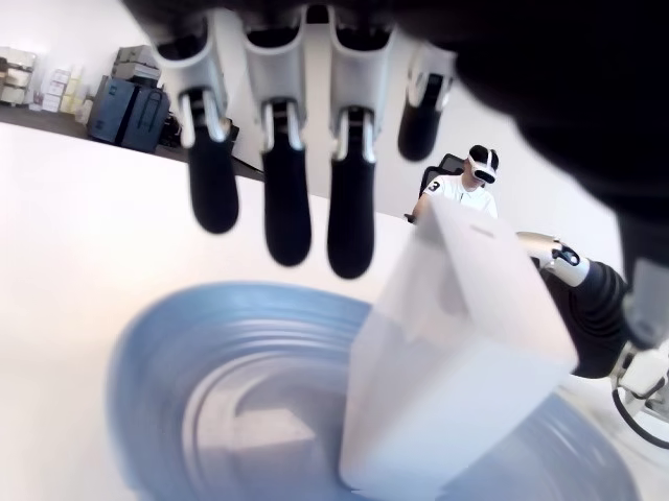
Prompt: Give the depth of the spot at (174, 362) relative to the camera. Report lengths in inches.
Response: 4.5 in, roughly.

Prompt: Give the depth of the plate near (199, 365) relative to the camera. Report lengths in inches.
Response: 4.8 in, roughly.

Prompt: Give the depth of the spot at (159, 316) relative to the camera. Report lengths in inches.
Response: 4.6 in, roughly.

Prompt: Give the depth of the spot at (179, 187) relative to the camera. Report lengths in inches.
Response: 16.0 in, roughly.

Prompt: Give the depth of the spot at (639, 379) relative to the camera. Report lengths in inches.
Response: 6.6 in, roughly.

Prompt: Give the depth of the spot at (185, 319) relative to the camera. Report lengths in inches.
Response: 5.0 in, roughly.

